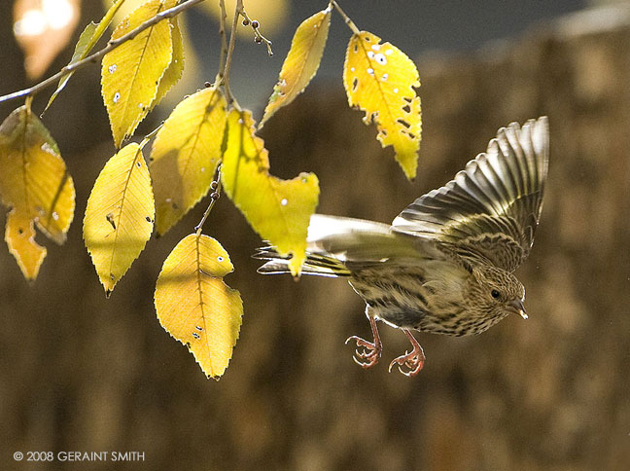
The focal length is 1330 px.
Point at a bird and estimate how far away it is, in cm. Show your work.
Pixel: (438, 250)
Edge pixels: (348, 338), (546, 174)
Span in pixels = √((546 - 348)² + (338 - 174)²) = 257 px
Physical span ≈ 12.3 cm
Distance = focal length × physical span / span in pixels = 1330 × 12.3 / 257 = 63.7 cm
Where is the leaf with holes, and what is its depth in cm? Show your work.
Pixel: (267, 192)
Edge pixels: (228, 116), (304, 258)
Span in pixels = √((304 - 228)² + (258 - 116)²) = 161 px
Physical span ≈ 5.8 cm
Distance = focal length × physical span / span in pixels = 1330 × 5.8 / 161 = 47.9 cm
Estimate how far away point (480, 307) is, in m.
0.635
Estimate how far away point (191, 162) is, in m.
0.488
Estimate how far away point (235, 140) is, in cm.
48.2
